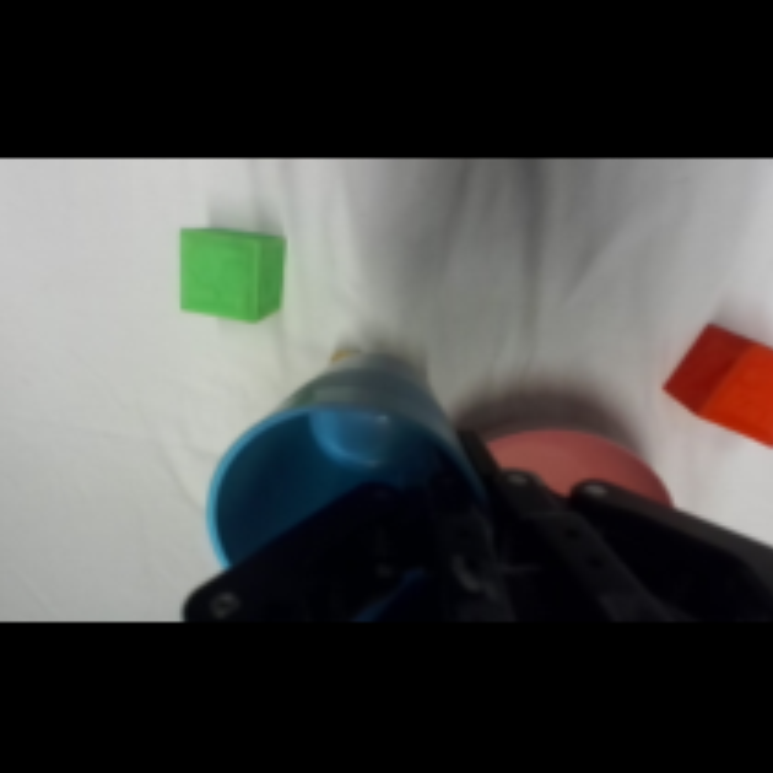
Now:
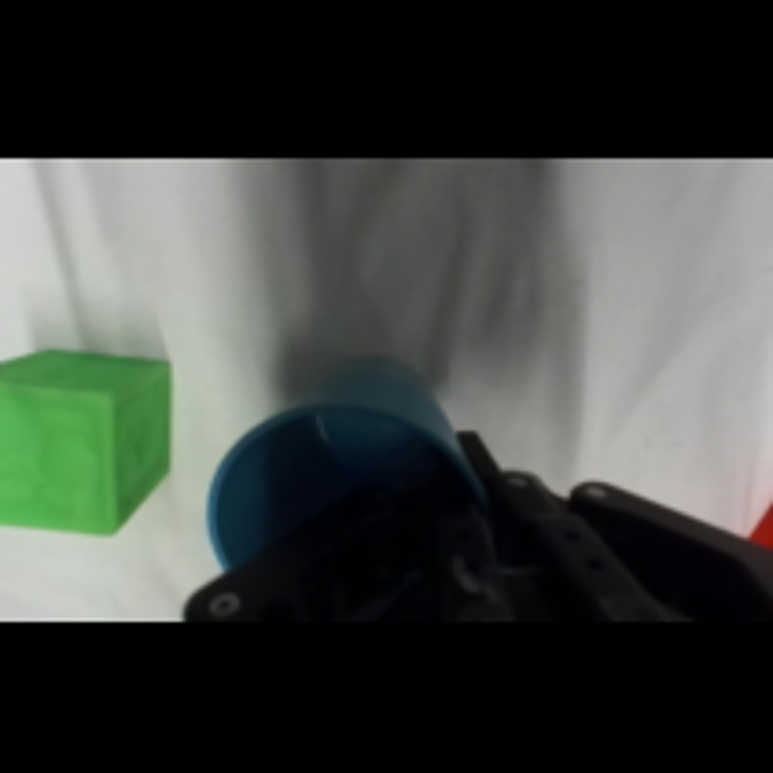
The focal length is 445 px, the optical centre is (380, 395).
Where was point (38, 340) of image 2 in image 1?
[213, 222]
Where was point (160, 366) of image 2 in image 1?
[279, 240]
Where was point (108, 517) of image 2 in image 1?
[253, 315]
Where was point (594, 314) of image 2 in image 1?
[553, 213]
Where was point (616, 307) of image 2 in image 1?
[569, 208]
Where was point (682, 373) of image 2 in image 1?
[615, 257]
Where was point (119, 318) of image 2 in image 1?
[258, 209]
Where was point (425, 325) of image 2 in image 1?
[440, 218]
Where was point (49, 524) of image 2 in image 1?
[222, 315]
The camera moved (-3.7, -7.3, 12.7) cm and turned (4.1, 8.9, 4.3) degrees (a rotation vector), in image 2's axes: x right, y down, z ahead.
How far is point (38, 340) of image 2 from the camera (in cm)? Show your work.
In image 1: (213, 222)
Lens distortion: small
Without the rotation = (213, 222) rotated by (-4.1, -8.9, -4.3) degrees = (122, 262)
Shift in x = 122 - 38 = 84 px
Pixels from centre = 122 - 380 = -258 px
Depth = (focal length * move right - pixels from centre * move ahead) / shift = (445 * (-3.7) - (-258) * 12.7) / 84 = (-1646.5 - (-3276.6)) / 84 = 1630.1 / 84 = 19.4 cm
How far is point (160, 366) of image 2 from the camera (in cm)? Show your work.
In image 1: (279, 240)
Lens distortion: small
Without the rotation = (279, 240) rotated by (-4.1, -8.9, -4.3) degrees = (195, 279)
Shift in y = 279 - 366 = -87 px
Pixels from centre = 279 - 395 = -116 px
Depth = (focal length * move down - pixels from centre * move ahead) / shift = (445 * (-7.3) - (-116) * 12.7) / (-87) = (-3248.5 - (-1473.2)) / (-87) = -1775.3 / (-87) = 20.4 cm
